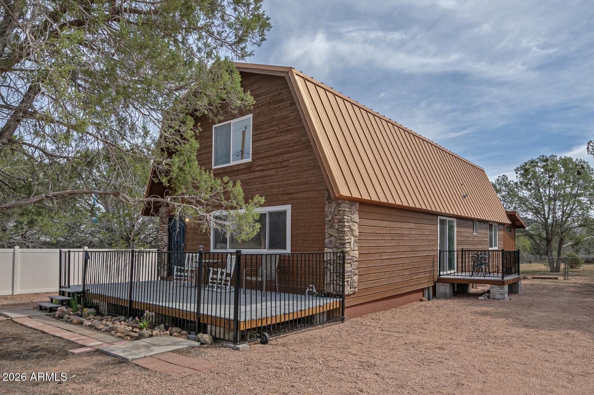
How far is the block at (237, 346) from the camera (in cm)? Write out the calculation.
Edges: (223, 346), (249, 346)
Actual size ≈ 42.2 cm
Size in pixels = 249 − 223 = 26 px
Focal length ≈ 360 px
Distance = focal length × actual size / size in pixels = 360 × 42.2 / 26 = 584.3 cm
